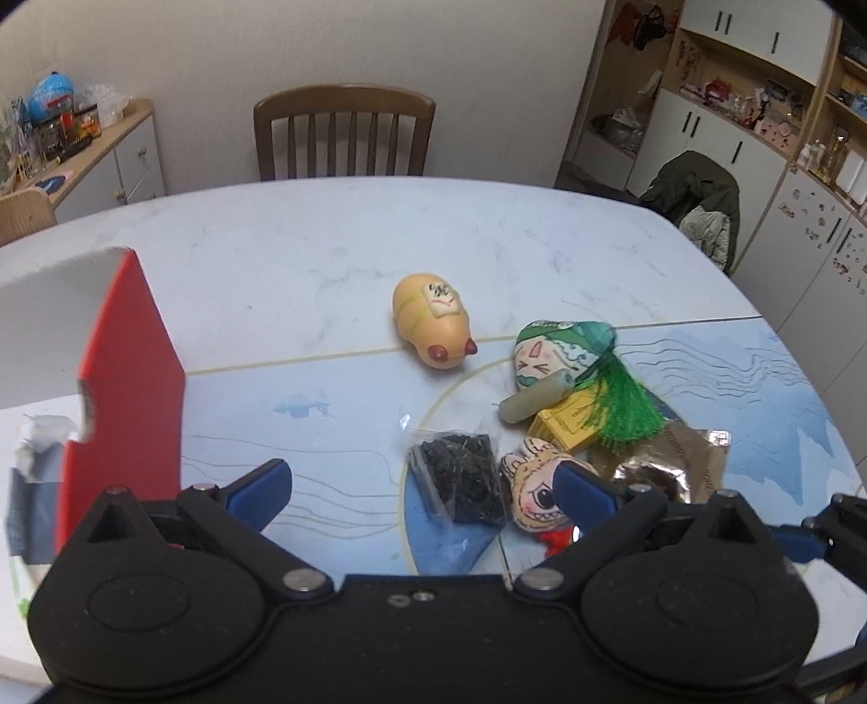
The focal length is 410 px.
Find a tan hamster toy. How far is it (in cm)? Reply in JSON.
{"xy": [430, 327], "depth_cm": 25.6}
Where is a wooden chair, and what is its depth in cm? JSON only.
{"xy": [343, 99], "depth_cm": 80.5}
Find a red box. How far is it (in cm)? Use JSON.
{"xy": [124, 390], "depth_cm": 14.8}
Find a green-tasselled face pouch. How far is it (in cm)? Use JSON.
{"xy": [564, 352], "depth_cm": 24.6}
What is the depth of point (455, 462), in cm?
20.9
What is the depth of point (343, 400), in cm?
25.6
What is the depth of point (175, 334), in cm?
27.1
